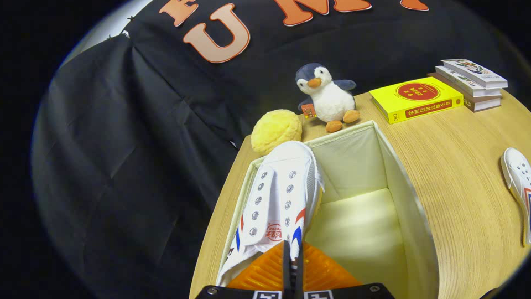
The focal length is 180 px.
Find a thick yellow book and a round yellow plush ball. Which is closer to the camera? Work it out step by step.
Thick yellow book: at (412, 98), depth: about 39.6 cm
Round yellow plush ball: at (277, 127), depth: about 48.8 cm
Compare the depths: 39.6 < 48.8
Closer to the camera: thick yellow book
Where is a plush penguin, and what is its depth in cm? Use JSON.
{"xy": [332, 99], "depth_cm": 46.6}
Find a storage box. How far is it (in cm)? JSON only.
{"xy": [368, 230], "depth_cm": 27.7}
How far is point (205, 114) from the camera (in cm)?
84.9
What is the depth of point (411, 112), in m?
0.39
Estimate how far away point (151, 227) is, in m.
0.60
